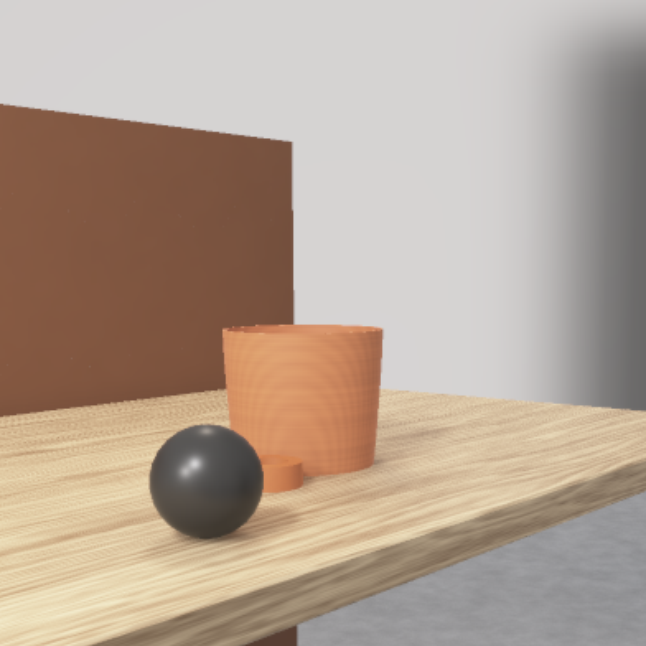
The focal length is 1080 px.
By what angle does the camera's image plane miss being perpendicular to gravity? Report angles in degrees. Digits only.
87
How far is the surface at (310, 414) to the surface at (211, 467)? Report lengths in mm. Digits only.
227
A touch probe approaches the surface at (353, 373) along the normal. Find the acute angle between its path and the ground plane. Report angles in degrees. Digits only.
3
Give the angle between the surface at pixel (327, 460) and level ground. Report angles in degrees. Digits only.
85
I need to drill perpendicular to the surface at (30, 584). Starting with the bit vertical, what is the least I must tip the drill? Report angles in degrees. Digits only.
0
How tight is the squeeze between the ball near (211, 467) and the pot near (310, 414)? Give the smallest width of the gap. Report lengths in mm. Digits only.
160
